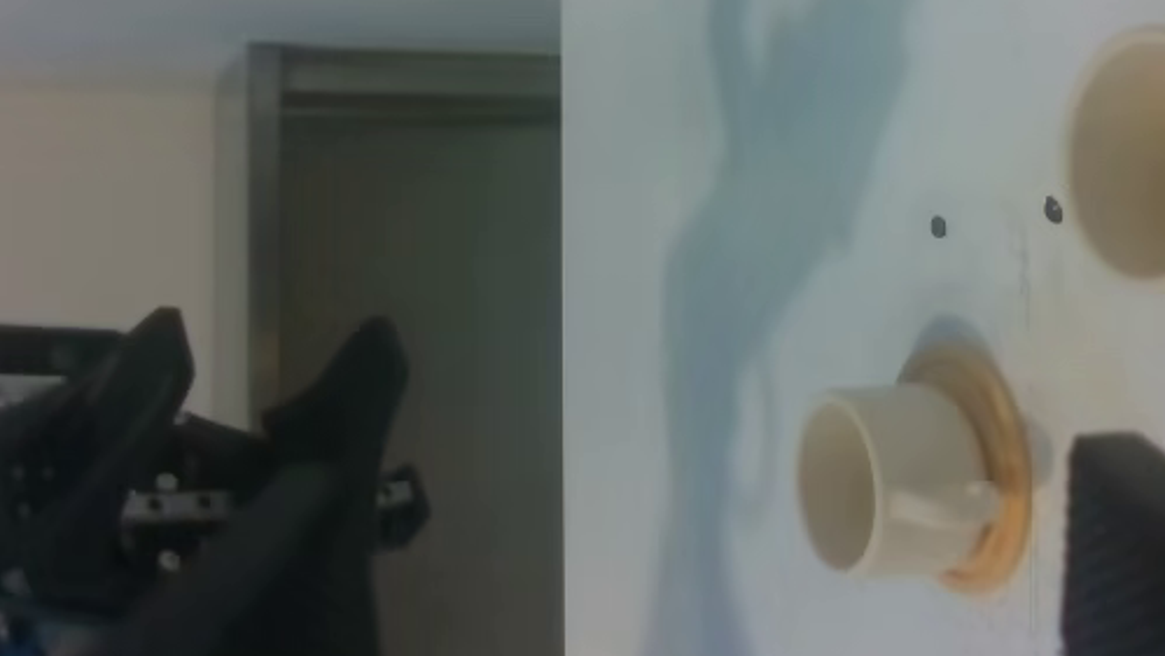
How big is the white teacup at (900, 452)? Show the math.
Physical span: about 5.1 cm
Opposite edges: (900, 386), (900, 575)
Span in the image = 575 - 386 = 189 px
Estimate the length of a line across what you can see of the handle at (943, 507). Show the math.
Physical span: about 3.1 cm
Opposite edges: (888, 513), (999, 502)
Span in the image = sqrt((999 - 888)^2 + (513 - 502)^2) = 112 px
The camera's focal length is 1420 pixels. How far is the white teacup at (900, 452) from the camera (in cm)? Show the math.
Distance = focal length * physical span / span in the image = 1420 * 5.1 / 189 = 38.3 cm
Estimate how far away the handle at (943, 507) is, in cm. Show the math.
Distance = focal length * physical span / span in the image = 1420 * 3.1 / 112 = 39.3 cm
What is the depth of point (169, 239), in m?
1.14
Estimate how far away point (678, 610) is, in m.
0.62
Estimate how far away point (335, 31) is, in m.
1.02
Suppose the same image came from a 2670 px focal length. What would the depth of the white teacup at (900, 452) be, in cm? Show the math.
Distance = focal length * physical span / span in the image = 2670 * 5.1 / 189 = 72.0 cm
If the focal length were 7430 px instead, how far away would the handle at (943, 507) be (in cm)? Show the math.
Distance = focal length * physical span / span in the image = 7430 * 3.1 / 112 = 205.7 cm
